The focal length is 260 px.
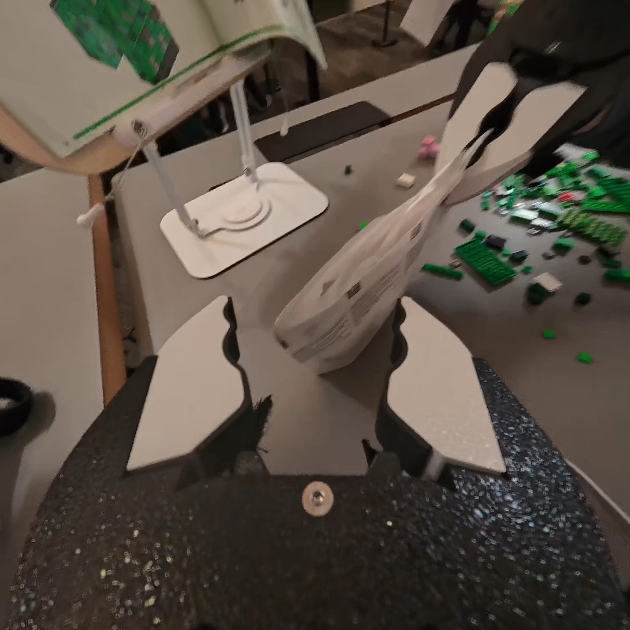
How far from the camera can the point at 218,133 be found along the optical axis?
2033 mm

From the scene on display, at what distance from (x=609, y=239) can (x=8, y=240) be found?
753mm

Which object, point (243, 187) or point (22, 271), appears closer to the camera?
point (22, 271)

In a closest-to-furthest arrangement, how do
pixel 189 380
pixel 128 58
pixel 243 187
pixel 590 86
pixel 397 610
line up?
pixel 397 610
pixel 189 380
pixel 590 86
pixel 128 58
pixel 243 187

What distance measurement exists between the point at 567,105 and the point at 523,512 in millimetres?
232

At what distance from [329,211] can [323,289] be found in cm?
27.5

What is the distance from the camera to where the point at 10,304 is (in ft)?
0.96

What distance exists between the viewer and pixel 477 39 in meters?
2.38

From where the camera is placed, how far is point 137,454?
6.0 centimetres

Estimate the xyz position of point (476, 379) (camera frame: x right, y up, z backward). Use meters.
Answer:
(0.049, -0.019, -0.080)

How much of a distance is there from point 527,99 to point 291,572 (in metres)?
0.26

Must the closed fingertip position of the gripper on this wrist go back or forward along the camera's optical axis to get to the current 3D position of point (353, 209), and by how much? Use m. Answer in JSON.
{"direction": "forward", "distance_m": 0.242}

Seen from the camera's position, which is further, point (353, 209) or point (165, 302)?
point (353, 209)

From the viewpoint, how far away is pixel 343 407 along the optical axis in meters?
0.25

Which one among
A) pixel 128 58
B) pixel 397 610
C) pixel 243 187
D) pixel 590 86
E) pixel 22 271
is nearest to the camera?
pixel 397 610

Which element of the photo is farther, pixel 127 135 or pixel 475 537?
pixel 127 135

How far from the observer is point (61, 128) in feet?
0.62

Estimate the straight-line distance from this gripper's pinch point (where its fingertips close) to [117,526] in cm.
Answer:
11.3

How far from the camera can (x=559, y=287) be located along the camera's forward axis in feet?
0.92

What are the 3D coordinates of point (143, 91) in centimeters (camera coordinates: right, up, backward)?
(-14.3, 18.6, -22.1)

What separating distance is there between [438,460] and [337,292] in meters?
0.10

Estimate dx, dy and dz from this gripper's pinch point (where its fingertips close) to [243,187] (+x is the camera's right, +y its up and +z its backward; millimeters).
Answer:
(-117, 198, -285)

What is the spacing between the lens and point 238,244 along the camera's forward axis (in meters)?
0.37

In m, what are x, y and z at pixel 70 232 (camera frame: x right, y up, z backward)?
(-0.322, 0.109, -0.348)

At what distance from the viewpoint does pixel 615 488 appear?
0.20 m

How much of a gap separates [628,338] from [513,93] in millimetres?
249

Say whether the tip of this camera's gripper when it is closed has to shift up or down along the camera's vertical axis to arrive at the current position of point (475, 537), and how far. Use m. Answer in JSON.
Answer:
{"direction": "down", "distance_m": 0.047}
